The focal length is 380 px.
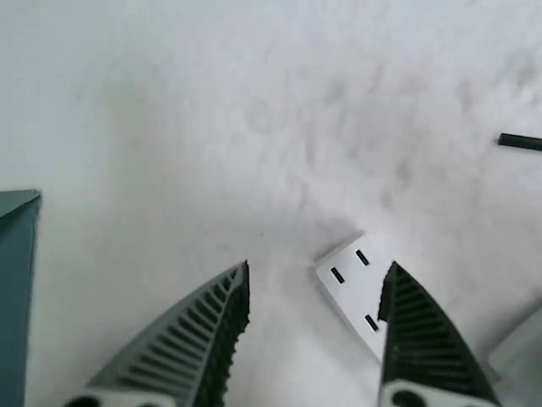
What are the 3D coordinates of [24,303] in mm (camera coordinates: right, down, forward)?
(-126, 51, 196)

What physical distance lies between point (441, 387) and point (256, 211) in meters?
0.118

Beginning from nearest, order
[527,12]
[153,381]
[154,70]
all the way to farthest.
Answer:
[153,381] < [527,12] < [154,70]

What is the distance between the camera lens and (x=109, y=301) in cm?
19.1

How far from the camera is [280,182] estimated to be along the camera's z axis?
0.184 meters

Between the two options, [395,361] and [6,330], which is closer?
[395,361]

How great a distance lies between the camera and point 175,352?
3.50 inches

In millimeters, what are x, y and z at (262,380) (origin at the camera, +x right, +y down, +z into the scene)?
(-4, 78, 169)

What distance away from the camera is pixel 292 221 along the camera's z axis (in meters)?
0.180

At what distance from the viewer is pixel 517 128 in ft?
0.548

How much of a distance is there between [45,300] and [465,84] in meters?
0.230

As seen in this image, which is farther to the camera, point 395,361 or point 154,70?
point 154,70

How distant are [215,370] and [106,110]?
0.555 ft

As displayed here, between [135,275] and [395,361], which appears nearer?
[395,361]

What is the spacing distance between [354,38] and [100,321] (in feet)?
0.614

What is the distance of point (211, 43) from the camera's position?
206 millimetres

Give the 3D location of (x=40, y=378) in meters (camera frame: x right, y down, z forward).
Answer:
(-0.115, 0.087, 0.191)

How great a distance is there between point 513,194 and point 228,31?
0.158 metres

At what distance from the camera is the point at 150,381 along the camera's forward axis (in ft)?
0.264

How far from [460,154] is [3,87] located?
0.833 feet

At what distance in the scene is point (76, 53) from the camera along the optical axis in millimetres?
222

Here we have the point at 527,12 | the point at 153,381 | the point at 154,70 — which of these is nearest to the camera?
the point at 153,381

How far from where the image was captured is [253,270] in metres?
0.179
